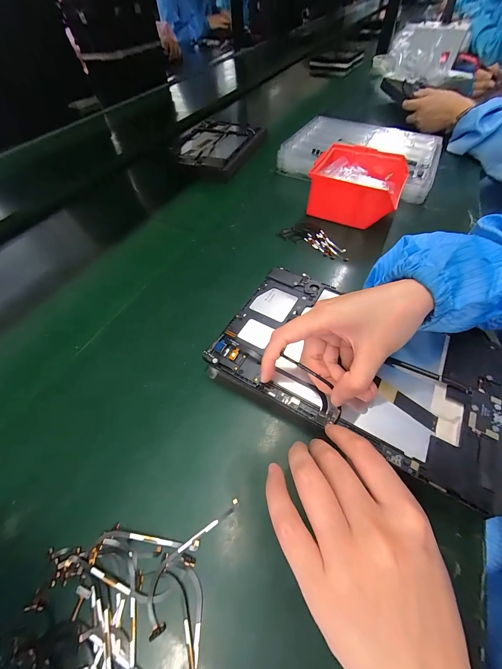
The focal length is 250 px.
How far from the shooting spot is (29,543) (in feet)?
0.62

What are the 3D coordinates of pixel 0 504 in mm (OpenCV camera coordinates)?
(-207, 140, 207)

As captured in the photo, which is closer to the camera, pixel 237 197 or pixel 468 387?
pixel 468 387

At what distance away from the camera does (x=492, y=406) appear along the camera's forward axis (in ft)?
0.68

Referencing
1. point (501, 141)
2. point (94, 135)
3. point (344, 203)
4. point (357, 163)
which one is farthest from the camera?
point (94, 135)

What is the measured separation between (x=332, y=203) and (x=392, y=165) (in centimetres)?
12.9

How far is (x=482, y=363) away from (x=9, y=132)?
1.15 meters

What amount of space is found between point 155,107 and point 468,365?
1029mm

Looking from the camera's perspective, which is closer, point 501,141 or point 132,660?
point 132,660

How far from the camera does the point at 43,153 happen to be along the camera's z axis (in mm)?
675

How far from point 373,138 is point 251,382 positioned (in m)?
0.61

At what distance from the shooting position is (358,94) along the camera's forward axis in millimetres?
884

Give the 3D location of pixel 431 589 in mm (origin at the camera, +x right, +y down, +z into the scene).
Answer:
(80, 112, 110)

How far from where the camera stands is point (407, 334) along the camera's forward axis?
186 millimetres

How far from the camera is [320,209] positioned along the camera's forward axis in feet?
1.30

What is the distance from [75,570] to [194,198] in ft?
1.88

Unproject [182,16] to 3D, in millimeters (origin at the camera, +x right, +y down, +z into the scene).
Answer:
(-347, -1618, 1276)

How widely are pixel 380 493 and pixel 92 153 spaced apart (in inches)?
39.73

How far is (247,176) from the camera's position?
509 mm

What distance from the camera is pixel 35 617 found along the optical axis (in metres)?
0.17

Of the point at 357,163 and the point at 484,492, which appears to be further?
the point at 357,163

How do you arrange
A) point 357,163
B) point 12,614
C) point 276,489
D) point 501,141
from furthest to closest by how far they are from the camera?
1. point 501,141
2. point 357,163
3. point 12,614
4. point 276,489

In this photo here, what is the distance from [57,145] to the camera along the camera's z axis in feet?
2.23
